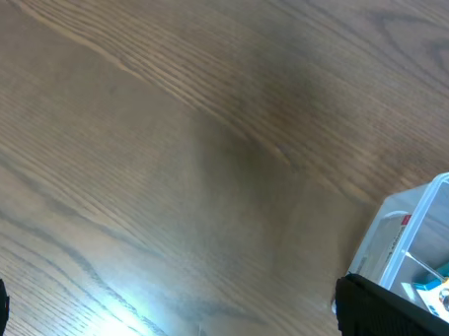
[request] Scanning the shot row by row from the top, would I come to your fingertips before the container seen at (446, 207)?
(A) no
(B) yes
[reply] A
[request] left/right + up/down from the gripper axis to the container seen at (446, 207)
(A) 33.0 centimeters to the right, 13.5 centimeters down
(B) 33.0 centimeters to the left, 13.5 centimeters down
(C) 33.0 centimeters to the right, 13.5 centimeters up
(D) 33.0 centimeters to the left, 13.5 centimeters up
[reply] A
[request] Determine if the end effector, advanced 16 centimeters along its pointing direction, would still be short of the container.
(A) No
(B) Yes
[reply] B
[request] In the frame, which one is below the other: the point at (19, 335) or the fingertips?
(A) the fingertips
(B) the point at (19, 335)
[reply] B
